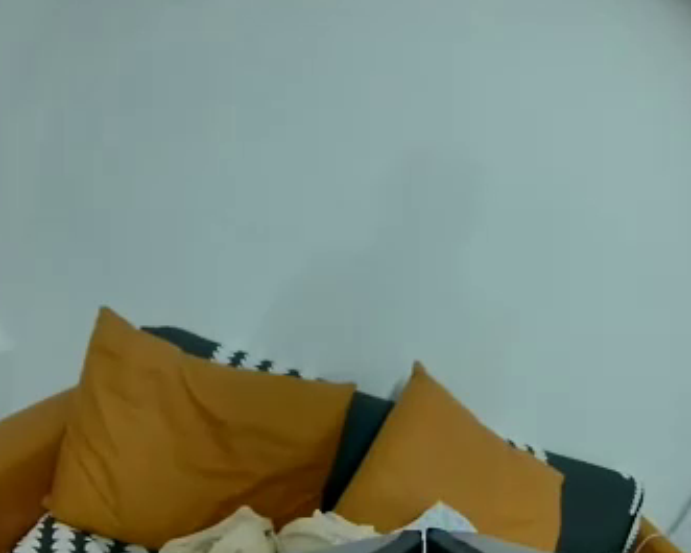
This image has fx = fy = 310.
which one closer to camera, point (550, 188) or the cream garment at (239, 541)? The cream garment at (239, 541)
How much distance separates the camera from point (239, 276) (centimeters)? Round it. About 74 cm
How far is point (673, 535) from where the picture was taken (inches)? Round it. About 22 in
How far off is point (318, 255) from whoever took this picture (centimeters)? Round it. About 73 cm
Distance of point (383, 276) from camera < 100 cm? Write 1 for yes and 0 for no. 1
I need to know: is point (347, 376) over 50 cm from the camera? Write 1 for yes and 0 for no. 1
